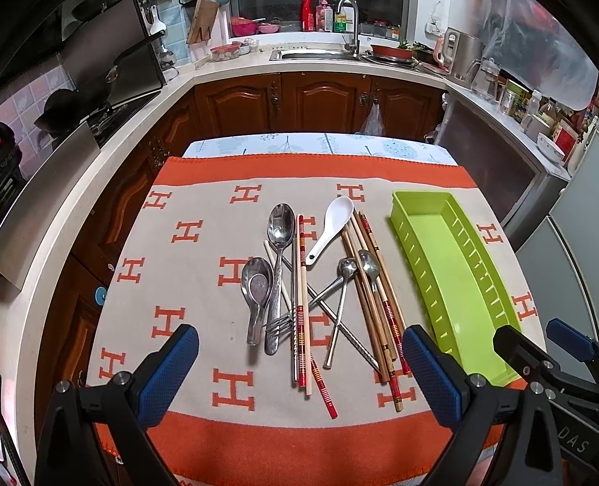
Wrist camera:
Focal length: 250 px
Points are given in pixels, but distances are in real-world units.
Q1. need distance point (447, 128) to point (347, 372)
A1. 112.4 cm

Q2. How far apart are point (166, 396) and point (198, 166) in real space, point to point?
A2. 47.0 cm

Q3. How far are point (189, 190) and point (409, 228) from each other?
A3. 37.9 cm

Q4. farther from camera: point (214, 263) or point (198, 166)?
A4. point (198, 166)

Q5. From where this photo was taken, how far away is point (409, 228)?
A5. 31.7 cm

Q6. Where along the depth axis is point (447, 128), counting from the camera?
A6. 88.4 cm

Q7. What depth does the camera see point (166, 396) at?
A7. 6.6 cm

